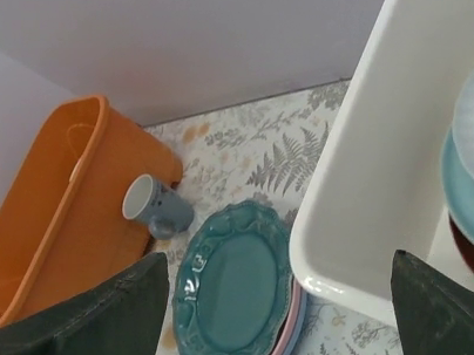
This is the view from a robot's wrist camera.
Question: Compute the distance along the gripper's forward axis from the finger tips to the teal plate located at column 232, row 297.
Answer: 176 mm

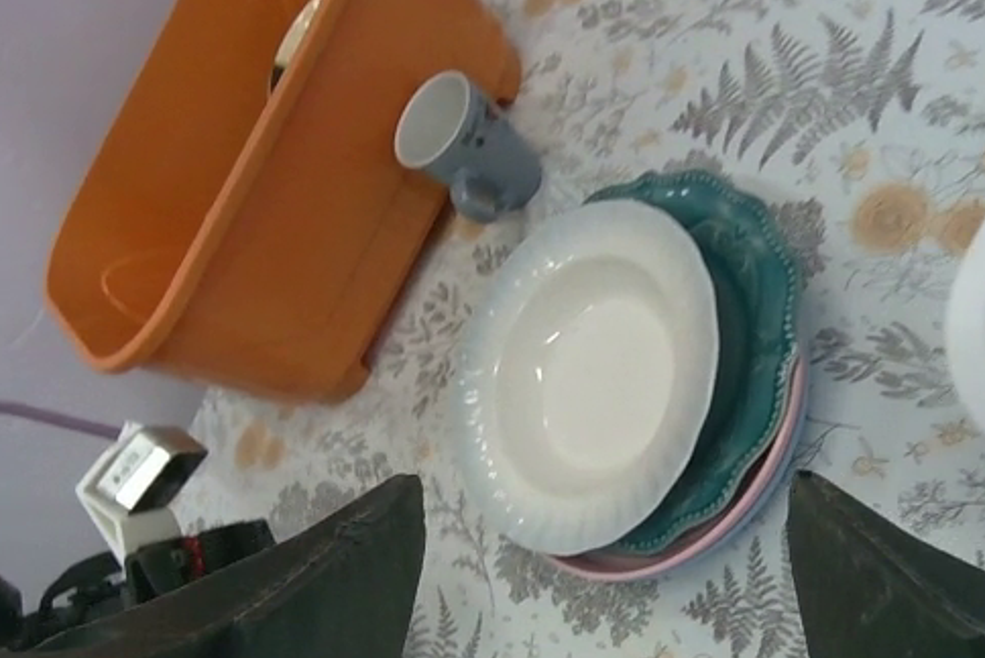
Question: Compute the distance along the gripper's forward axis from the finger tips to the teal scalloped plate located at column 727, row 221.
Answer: 240 mm

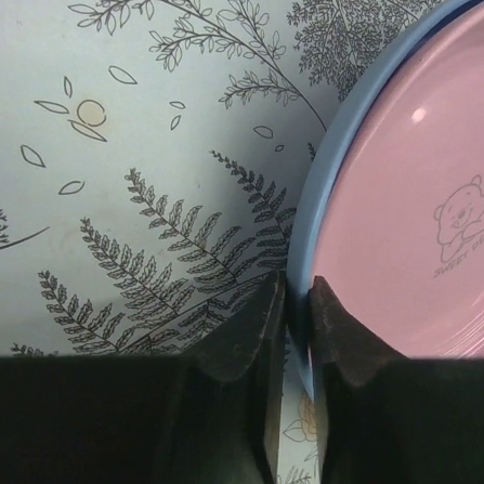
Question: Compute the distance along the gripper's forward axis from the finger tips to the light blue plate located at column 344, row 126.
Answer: 16 mm

